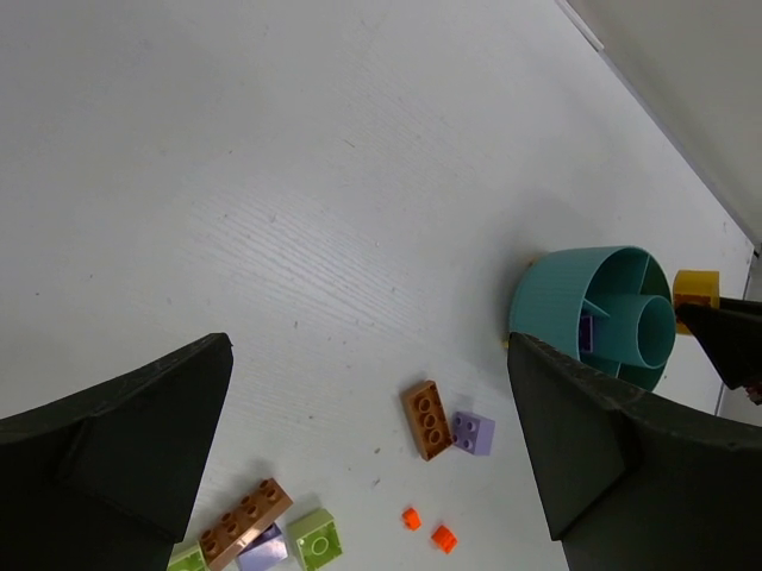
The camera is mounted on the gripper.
depth of the lilac brick at (472, 428) (millimeters) ... 413
depth of the small orange-yellow square plastic brick at (443, 535) (millimeters) ... 422
depth of the round teal plastic divided dish (millimeters) ... 431
true width of the lilac brick at (472, 428) (millimeters) ... 34
the lilac brick at (472, 428) to the round teal plastic divided dish at (614, 284) straight line (millimeters) ... 188
